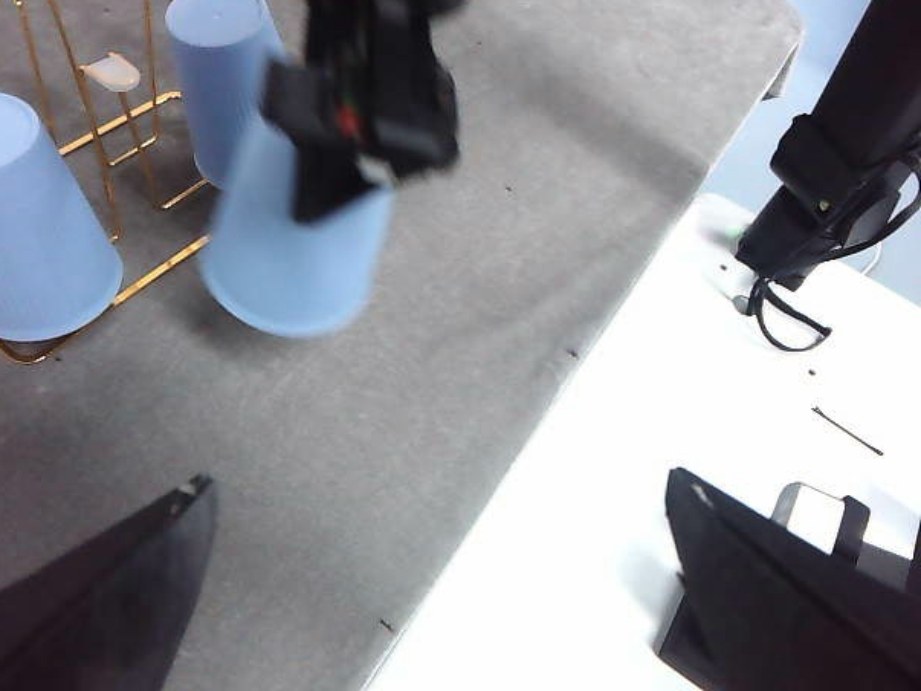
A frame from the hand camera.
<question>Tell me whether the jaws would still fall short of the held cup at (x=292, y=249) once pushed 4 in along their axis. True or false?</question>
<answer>true</answer>
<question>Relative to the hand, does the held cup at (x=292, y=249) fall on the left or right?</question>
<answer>Going by the photo, left.</answer>
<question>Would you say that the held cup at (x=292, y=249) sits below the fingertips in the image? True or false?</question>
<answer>False.</answer>
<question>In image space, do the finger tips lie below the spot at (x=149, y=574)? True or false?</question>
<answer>False.</answer>
